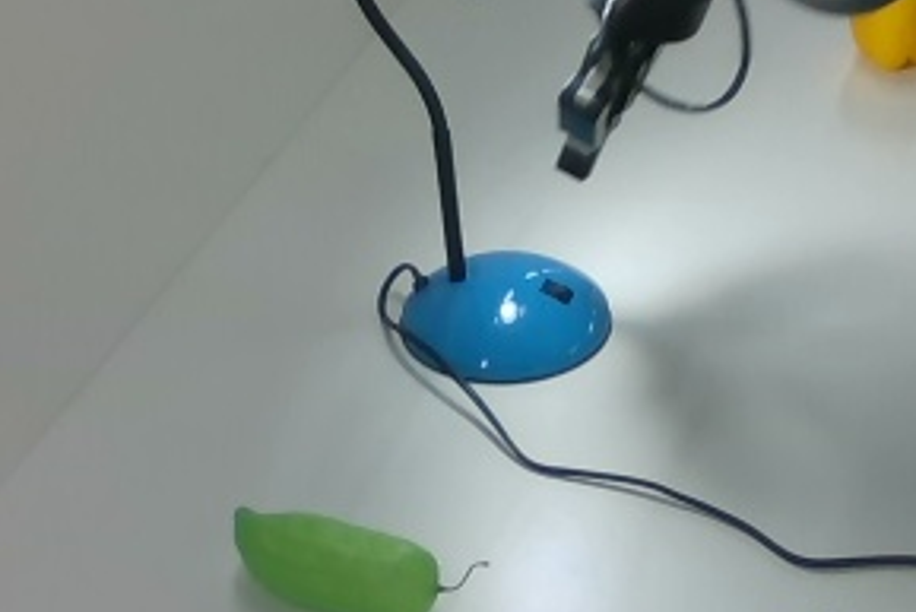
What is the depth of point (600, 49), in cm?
111.4
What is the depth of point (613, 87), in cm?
113.1
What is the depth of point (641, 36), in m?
1.101
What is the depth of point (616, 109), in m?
1.159
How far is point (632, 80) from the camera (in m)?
1.140
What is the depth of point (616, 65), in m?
1.113
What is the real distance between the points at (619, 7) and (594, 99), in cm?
5.7
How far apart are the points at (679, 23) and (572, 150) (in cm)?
12.6
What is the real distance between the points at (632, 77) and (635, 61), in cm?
1.0
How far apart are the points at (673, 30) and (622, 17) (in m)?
0.030
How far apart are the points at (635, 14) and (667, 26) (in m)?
0.020
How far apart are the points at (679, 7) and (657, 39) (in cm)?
2.4
